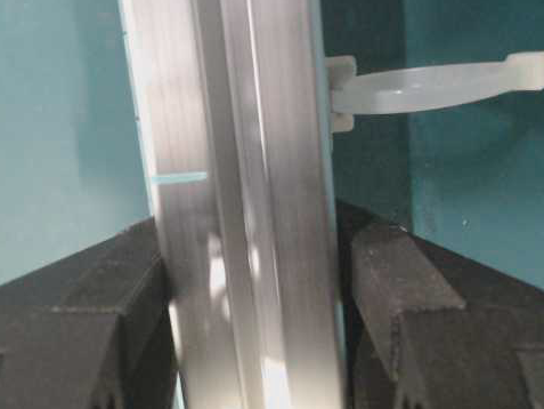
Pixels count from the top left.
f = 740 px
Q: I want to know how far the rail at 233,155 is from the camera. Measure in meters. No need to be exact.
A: 0.12 meters from the camera.
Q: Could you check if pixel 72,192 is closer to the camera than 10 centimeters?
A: No.
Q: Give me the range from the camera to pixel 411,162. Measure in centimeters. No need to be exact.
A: Depth: 17 centimeters.
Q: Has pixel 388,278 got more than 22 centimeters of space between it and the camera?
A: No.
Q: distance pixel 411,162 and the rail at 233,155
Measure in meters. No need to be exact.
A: 0.06 meters or so.
